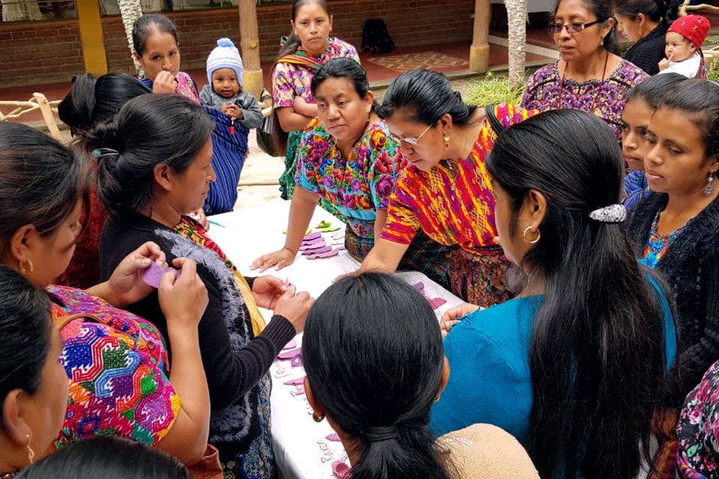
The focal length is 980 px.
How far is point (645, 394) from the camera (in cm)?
176.9
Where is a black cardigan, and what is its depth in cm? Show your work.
Position in the image: (214, 331)
Edges: (138, 215), (266, 419)
Span in pixels = sqrt((266 - 138)^2 + (419 - 215)^2) = 241 px
Physical span: about 47.2 cm
Depth = focal length * physical span / span in pixels = 980 * 47.2 / 241 = 191.9 cm
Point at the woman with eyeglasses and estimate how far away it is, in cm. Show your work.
Position in the image: (443, 182)
Edges: (430, 72), (463, 299)
Span in pixels = sqrt((463 - 430)^2 + (299 - 72)^2) = 229 px
Physical span: about 55.0 cm
Depth = focal length * physical span / span in pixels = 980 * 55.0 / 229 = 235.4 cm
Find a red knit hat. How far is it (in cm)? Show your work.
Position in the image: (692, 28)
Edges: (673, 22), (708, 34)
Span in pixels = sqrt((708 - 673)^2 + (34 - 22)^2) = 37 px
Physical span: about 12.2 cm
Depth = focal length * physical span / span in pixels = 980 * 12.2 / 37 = 323.1 cm
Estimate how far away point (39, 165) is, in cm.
176.1
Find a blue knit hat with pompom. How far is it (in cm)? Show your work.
Position in the image: (225, 59)
Edges: (220, 38), (240, 87)
Span in pixels = sqrt((240 - 220)^2 + (87 - 38)^2) = 53 px
Physical span: about 18.9 cm
Depth = focal length * physical span / span in pixels = 980 * 18.9 / 53 = 349.5 cm
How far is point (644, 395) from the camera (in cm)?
176.8
